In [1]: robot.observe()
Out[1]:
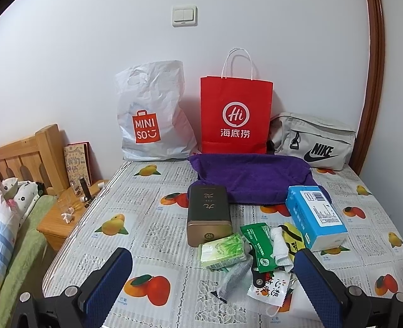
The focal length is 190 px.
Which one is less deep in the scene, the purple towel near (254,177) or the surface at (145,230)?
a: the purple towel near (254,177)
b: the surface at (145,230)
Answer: b
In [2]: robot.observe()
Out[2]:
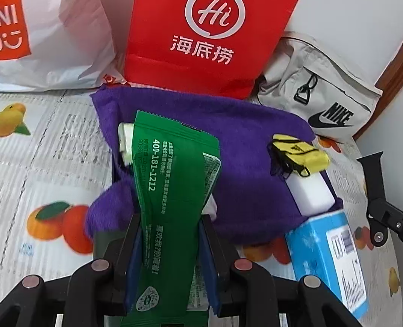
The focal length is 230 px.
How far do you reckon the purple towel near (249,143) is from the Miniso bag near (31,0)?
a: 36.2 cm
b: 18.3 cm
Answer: a
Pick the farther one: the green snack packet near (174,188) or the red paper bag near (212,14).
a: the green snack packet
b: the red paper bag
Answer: b
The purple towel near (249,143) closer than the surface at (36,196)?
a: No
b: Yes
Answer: a
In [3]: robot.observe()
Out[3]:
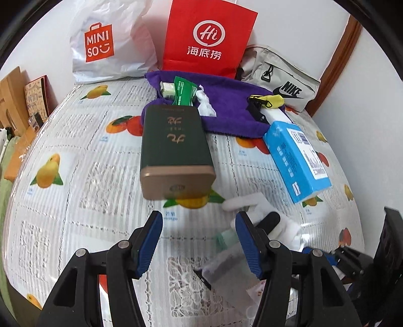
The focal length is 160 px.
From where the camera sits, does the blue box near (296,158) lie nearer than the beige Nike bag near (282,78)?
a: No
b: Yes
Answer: b
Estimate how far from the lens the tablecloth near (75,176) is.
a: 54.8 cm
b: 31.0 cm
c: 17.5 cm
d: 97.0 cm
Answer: c
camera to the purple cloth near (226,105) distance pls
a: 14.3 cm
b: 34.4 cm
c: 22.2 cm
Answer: b
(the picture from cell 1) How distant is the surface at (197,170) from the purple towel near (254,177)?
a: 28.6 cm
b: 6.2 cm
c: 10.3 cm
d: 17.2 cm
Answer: d
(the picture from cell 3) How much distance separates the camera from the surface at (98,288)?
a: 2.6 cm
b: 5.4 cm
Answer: b
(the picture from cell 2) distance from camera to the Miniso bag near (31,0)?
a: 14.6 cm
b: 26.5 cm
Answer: a
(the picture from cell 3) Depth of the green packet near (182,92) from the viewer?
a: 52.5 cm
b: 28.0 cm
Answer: b
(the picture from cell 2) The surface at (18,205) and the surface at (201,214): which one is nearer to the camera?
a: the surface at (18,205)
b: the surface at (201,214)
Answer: b
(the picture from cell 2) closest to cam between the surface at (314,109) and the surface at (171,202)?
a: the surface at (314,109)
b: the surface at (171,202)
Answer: b
